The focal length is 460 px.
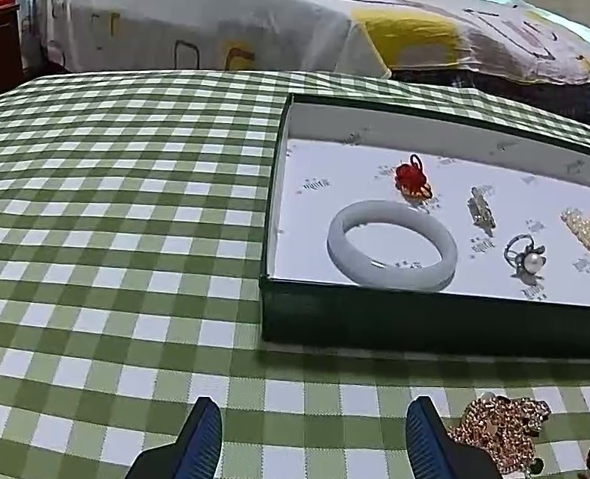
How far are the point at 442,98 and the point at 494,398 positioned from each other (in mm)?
459

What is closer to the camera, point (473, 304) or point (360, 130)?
point (473, 304)

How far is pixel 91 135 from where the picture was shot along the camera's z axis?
344 millimetres

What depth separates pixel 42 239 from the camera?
234mm

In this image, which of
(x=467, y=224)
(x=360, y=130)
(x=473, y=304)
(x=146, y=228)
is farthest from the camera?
(x=360, y=130)

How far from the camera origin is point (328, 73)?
1.760ft

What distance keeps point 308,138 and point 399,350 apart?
0.205 m

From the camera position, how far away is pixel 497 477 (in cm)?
7.8

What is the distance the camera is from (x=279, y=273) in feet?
0.725

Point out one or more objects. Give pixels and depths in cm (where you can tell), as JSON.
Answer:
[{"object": "bed", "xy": [315, 16], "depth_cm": 58.4}, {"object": "white bangle", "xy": [392, 252]}, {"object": "green checked cloth", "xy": [16, 262], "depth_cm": 21.7}, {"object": "dark green tray", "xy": [508, 329], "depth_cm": 17.8}]

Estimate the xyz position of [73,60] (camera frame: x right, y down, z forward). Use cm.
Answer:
(-77.9, -65.3, 141.2)

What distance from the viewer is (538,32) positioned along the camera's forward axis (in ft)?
3.707

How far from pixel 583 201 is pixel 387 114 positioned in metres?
0.179

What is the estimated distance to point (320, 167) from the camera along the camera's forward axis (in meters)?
0.314

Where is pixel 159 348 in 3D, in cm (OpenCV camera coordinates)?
(-5.6, 4.4, 18.1)

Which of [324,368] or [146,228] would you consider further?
[146,228]

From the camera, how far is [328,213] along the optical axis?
268 mm

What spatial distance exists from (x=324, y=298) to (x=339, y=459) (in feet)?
0.195
